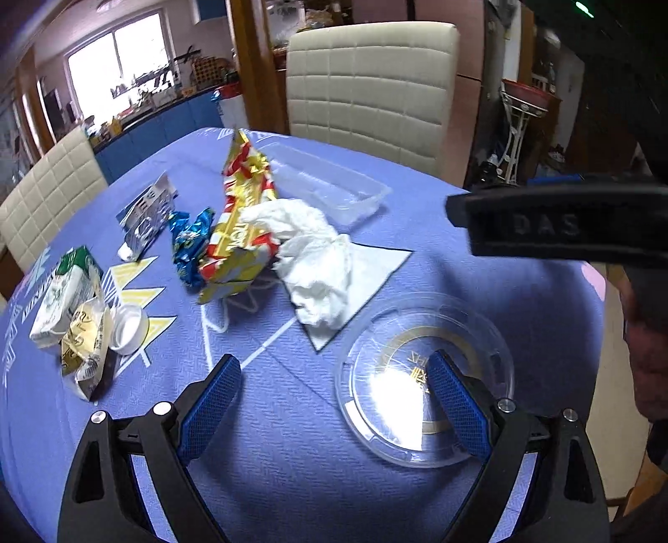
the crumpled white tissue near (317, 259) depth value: 13 cm
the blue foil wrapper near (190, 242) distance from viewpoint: 15 cm
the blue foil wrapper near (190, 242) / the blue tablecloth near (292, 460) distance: 14 cm
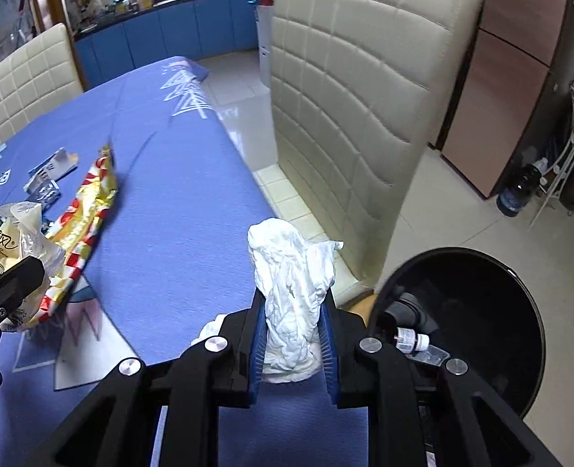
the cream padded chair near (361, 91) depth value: 30 cm
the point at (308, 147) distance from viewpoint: 50 cm
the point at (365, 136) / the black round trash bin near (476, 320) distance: 28 cm
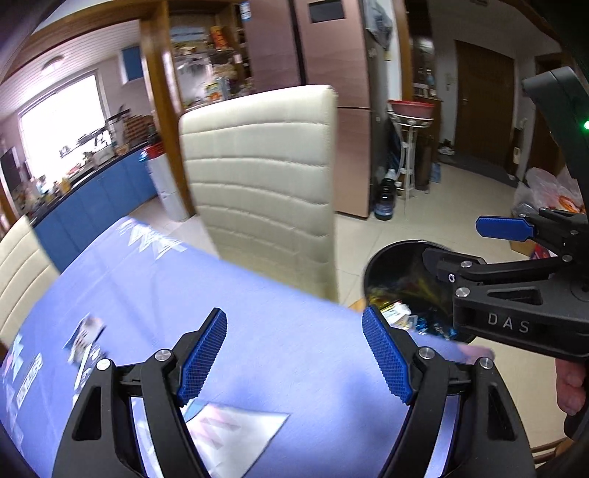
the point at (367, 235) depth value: 147 cm
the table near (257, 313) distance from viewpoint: 23 cm
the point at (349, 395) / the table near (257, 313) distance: 13 cm
